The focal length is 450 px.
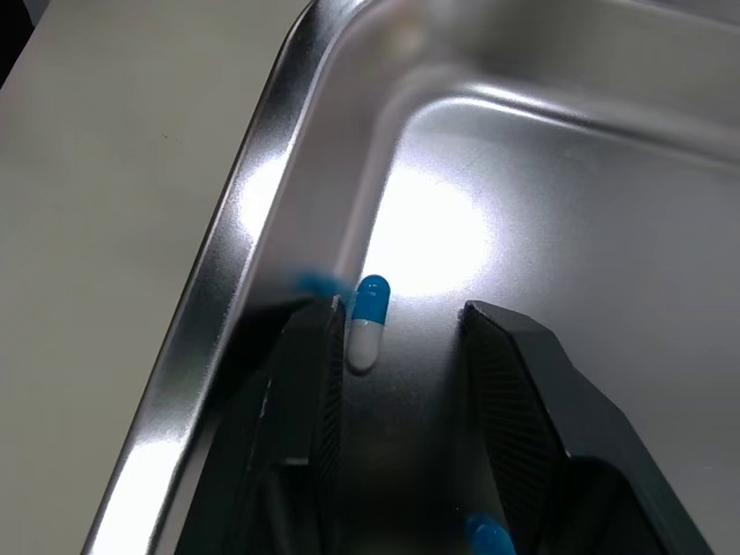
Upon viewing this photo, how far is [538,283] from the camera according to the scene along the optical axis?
4.27 inches

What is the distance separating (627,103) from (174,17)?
13.3 cm

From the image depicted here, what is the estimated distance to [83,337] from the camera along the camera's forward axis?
10.9 cm

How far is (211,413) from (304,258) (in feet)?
0.120

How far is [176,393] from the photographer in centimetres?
7.9

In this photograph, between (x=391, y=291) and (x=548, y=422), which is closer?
(x=548, y=422)

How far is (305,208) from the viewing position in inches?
3.86

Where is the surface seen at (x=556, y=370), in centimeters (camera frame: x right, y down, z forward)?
(2.8, 1.4, 6.8)

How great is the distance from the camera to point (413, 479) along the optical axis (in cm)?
9.3

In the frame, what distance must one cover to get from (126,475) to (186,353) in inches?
0.86

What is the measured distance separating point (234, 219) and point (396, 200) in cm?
4.1

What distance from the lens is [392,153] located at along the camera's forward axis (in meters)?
0.115

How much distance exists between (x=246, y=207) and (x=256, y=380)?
3.5cm

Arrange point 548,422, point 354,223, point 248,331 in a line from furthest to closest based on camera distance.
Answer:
point 354,223 → point 248,331 → point 548,422

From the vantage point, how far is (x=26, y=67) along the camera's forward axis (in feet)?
0.425

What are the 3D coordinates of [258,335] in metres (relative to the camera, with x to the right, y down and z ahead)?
(-0.021, 0.011, 0.085)

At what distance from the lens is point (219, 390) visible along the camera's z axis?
0.082 m

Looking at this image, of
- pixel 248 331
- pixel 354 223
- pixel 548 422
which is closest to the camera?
pixel 548 422

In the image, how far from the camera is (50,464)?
101mm

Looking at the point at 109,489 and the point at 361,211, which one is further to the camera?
the point at 361,211

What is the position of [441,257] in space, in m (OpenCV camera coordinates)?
(0.017, -0.005, 0.108)

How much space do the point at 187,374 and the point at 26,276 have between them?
0.066 meters
